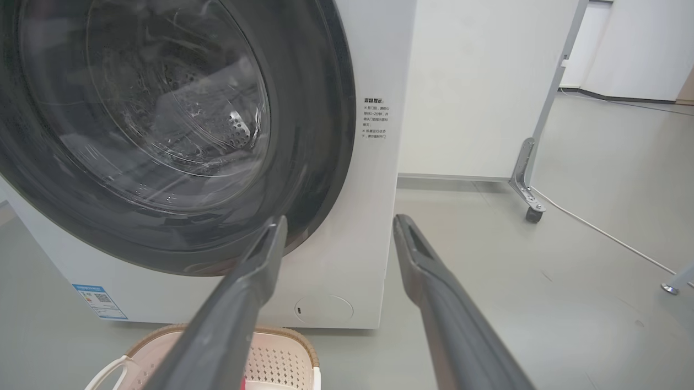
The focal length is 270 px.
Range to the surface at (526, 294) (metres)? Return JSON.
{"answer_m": 0.646}
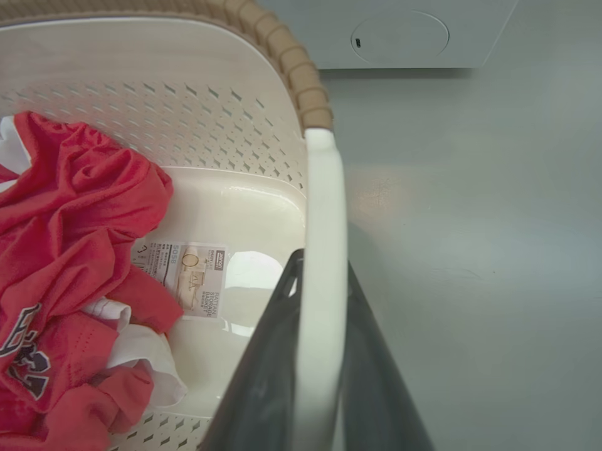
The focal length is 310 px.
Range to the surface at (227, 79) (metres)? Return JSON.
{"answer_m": 0.160}
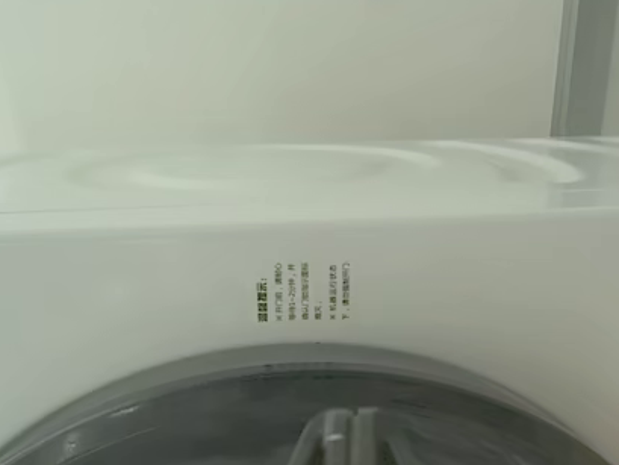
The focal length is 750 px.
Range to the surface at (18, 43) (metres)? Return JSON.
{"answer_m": 0.926}
